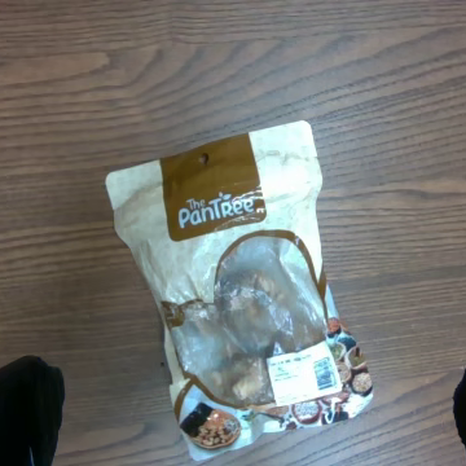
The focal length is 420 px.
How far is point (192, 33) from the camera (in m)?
0.313
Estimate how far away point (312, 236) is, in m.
0.318
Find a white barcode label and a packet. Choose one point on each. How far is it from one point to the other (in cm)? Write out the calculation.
White barcode label: at (304, 379), depth ≈ 30.2 cm
Packet: at (216, 224), depth ≈ 29.1 cm
Offset across the image ≈ 12.8 cm
Depth offset = 30.2 − 29.1 = 1.1 cm
Distance = √(offset across the image² + depth offset²) = √(12.8² + 1.1²) = 12.8 cm
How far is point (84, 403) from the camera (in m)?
0.325
